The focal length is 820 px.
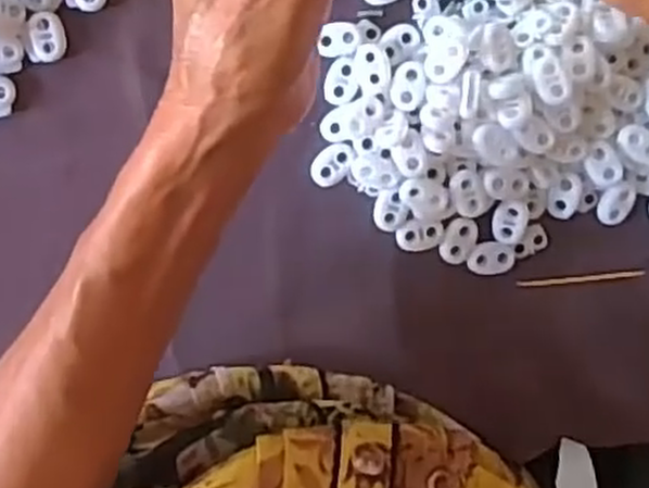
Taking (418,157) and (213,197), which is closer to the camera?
(213,197)

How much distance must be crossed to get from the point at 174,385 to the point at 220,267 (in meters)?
0.058

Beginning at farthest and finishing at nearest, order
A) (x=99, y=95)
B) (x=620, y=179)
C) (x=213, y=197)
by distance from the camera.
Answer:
(x=620, y=179) > (x=99, y=95) > (x=213, y=197)

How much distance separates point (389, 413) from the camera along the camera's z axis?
0.397 m

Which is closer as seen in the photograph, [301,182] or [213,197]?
[213,197]

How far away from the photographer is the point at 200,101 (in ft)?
0.816

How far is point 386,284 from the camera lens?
399mm

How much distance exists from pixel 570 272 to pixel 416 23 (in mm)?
142

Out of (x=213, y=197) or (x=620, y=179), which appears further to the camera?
(x=620, y=179)

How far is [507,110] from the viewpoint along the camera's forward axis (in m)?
0.372

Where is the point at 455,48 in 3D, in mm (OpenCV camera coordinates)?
(58, -88, 366)

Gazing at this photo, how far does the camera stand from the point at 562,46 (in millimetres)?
374

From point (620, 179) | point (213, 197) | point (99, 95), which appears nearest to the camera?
point (213, 197)

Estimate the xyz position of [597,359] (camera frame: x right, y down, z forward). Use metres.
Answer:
(0.132, 0.054, 0.427)

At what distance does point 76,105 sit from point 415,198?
0.163 metres

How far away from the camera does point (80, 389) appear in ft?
0.932

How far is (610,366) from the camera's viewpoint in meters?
0.428

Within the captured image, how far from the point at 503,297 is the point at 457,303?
0.076 feet

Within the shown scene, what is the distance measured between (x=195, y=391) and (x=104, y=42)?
163 mm

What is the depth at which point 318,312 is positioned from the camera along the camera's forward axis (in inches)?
15.73

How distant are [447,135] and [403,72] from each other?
35 millimetres

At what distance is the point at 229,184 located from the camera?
0.899 ft

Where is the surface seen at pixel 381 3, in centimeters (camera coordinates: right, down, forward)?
(2.6, -11.0, 37.1)
